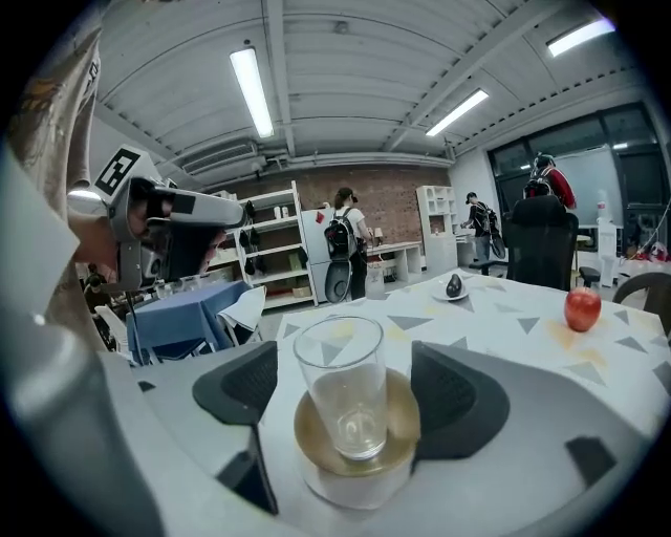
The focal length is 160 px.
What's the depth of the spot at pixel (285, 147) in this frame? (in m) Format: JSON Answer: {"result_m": 2.41}
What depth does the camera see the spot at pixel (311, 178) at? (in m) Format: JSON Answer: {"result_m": 2.88}
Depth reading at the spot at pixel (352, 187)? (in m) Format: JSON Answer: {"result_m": 3.02}
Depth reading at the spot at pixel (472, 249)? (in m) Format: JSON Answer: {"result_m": 2.90}
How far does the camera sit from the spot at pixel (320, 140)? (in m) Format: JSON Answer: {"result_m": 2.46}
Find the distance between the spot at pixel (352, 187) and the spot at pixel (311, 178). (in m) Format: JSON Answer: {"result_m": 0.84}
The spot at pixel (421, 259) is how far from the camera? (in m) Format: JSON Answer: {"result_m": 3.40}
